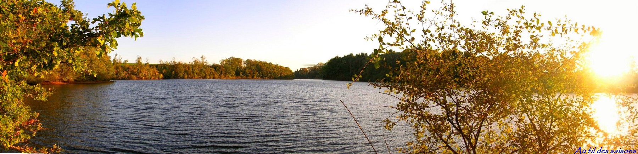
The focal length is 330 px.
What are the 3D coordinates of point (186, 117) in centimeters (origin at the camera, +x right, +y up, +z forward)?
(-733, -226, 1845)

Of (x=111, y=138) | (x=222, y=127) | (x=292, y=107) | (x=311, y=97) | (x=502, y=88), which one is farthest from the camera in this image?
(x=311, y=97)

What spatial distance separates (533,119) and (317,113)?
54.7 feet

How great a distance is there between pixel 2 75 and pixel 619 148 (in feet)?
27.9

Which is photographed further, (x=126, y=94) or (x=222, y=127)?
(x=126, y=94)

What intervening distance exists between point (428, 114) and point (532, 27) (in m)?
1.53

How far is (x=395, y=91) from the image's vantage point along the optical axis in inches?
165

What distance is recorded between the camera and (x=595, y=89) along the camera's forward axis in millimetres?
4242

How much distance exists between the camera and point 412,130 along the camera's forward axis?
15.5m

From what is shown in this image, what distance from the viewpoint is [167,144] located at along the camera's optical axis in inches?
485

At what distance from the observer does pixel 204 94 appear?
3522 centimetres

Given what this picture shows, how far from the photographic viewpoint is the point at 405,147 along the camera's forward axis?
12.4 m

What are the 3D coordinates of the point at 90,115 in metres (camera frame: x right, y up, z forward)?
(-12.79, -2.14, 18.66)

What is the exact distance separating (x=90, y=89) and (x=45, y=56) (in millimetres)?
42367

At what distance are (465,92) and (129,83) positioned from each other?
66622 mm

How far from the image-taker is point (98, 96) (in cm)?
2983

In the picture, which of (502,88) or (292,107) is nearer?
(502,88)

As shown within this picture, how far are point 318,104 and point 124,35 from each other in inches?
874

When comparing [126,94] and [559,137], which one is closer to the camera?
[559,137]

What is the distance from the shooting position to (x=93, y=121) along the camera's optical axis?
54.8 ft

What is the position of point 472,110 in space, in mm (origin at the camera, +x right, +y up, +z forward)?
(1836, -399, 3990)

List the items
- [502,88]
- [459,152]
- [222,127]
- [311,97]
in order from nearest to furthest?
[502,88] → [459,152] → [222,127] → [311,97]

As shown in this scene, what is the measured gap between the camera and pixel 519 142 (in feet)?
13.6
